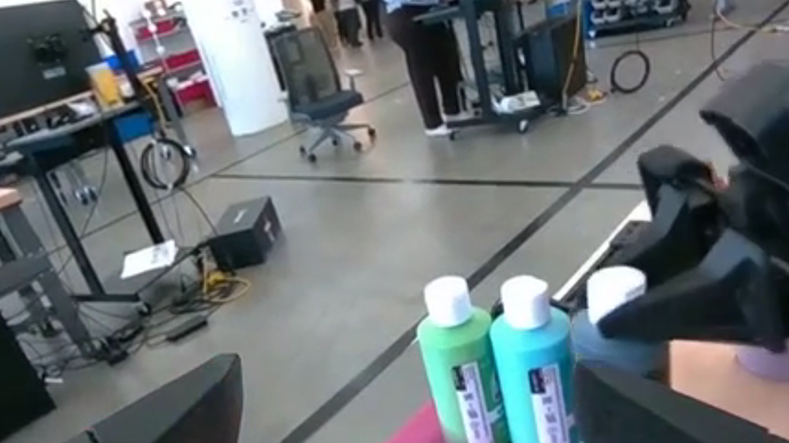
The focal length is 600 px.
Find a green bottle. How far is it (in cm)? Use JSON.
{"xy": [460, 383], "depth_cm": 38.6}
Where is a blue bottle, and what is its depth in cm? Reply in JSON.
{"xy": [534, 388], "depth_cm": 35.9}
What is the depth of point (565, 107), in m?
4.206
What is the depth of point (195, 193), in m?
4.953
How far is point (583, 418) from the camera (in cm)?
10.3
